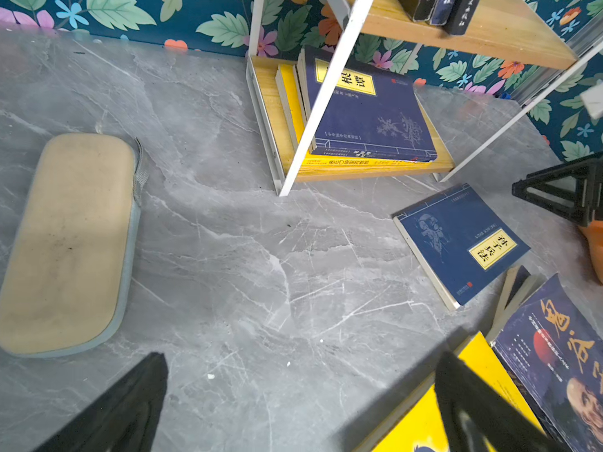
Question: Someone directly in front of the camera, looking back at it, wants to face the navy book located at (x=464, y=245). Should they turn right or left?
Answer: left

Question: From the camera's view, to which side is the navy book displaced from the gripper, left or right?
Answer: right

